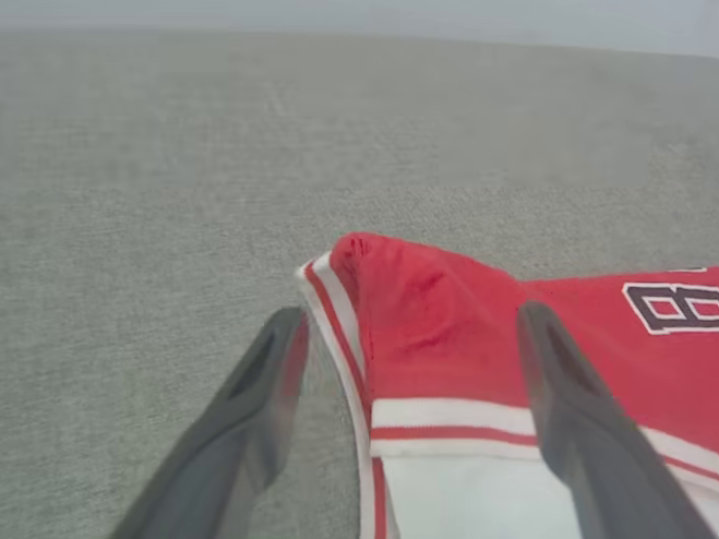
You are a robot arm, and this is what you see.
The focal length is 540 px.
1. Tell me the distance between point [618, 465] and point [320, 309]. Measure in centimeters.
16.0 centimeters
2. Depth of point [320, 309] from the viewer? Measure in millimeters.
218 millimeters
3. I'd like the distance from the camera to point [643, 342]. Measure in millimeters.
225 millimeters
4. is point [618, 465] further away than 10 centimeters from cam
no
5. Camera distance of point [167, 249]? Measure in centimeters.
23.3 centimeters
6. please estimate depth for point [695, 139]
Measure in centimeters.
37.3 centimeters
